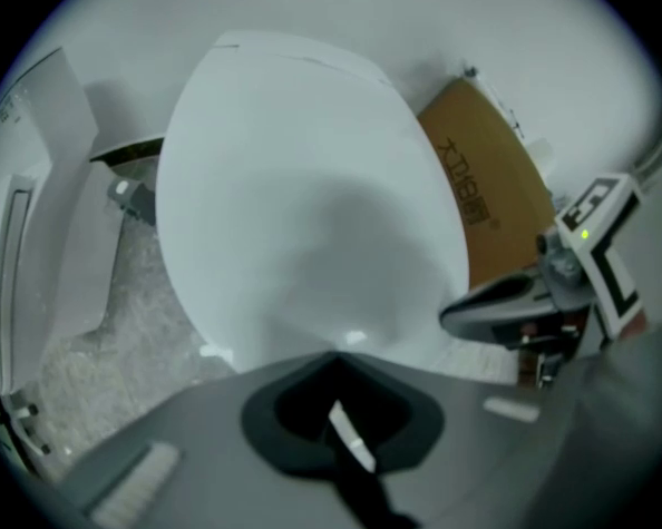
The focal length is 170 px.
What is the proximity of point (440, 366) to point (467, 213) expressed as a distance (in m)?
0.865

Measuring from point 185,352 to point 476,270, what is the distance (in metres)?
0.697

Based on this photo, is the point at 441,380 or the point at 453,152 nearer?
the point at 441,380

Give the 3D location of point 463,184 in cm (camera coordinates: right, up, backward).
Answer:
(44.0, 27.4, -44.7)

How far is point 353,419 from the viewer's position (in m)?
0.080

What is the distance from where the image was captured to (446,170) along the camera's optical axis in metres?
0.492

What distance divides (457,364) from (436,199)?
1201 millimetres

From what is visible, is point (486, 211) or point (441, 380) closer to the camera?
point (441, 380)

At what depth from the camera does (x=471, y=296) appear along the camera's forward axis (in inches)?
5.14

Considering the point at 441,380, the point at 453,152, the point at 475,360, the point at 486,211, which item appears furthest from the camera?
the point at 475,360

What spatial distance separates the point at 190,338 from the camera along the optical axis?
4.80 inches

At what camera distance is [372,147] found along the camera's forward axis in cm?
17.6

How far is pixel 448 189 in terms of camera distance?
0.755 feet

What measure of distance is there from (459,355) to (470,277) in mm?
791

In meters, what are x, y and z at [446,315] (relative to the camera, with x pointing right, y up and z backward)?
(0.107, -0.047, -0.134)

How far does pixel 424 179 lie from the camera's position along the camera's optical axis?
20.7cm

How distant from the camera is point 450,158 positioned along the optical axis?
0.467 m
